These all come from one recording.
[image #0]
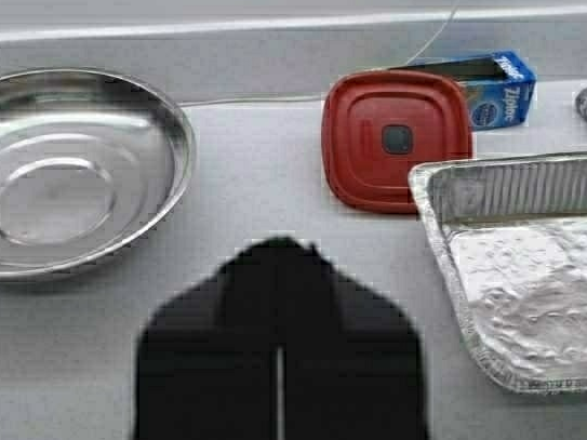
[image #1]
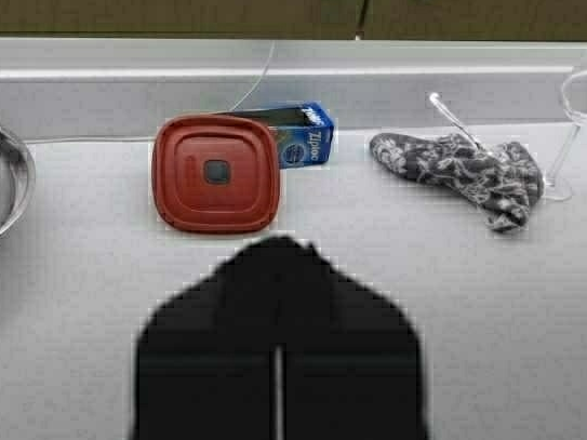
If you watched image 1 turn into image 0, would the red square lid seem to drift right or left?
Right

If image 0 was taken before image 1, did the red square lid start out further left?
No

